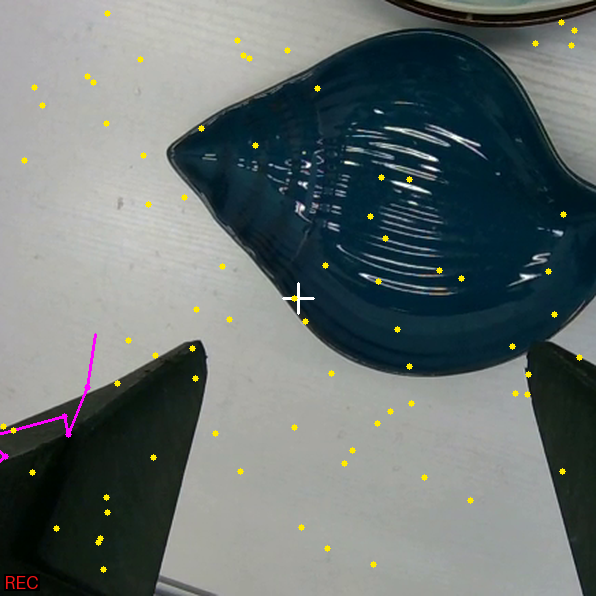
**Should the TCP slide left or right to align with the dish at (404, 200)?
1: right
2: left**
1

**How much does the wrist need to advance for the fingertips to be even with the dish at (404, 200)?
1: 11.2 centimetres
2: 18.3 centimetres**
1

